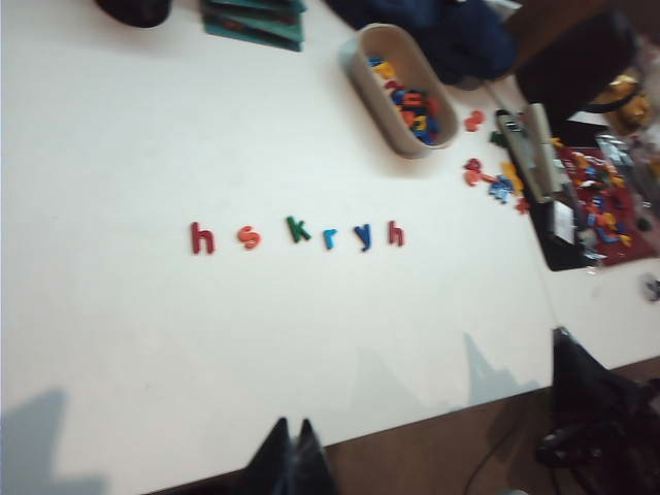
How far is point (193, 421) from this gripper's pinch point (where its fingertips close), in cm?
35.5

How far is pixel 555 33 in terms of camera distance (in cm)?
73.1

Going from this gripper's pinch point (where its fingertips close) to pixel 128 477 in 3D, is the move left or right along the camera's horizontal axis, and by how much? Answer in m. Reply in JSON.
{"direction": "left", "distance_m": 0.158}

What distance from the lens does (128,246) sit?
43.2 centimetres

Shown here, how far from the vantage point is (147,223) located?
0.448m

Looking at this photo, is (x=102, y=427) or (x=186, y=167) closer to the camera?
(x=102, y=427)

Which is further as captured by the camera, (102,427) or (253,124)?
(253,124)

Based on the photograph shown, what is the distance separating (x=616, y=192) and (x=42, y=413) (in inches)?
37.12

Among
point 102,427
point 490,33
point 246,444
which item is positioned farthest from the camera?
point 490,33

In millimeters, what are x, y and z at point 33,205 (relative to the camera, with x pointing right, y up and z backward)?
(-262, 37, -404)

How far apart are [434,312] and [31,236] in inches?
17.08

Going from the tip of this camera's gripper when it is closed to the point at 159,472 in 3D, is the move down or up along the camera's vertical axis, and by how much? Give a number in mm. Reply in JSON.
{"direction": "down", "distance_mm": 146}

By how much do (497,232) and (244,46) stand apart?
43.5 centimetres

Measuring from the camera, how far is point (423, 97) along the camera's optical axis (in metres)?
0.674

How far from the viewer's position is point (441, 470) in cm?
133.8

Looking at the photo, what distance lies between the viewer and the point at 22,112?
1.390 feet

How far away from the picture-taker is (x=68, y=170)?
1.403 feet

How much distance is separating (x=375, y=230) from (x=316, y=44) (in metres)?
0.272

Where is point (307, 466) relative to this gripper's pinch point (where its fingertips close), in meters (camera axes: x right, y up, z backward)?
(0.004, 0.000, 0.012)

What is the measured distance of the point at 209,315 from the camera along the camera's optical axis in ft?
1.471

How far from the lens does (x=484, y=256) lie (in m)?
0.668

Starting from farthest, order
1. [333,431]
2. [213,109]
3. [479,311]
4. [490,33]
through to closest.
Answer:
[490,33], [479,311], [213,109], [333,431]

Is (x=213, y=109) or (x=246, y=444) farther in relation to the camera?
(x=213, y=109)

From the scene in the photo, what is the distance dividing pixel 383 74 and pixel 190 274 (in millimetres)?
412

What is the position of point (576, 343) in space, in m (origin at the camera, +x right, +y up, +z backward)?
(0.237, -0.095, -0.469)

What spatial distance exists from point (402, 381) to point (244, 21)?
46.8 centimetres

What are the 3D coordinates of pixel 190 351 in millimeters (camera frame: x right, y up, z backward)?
(-136, -94, -429)
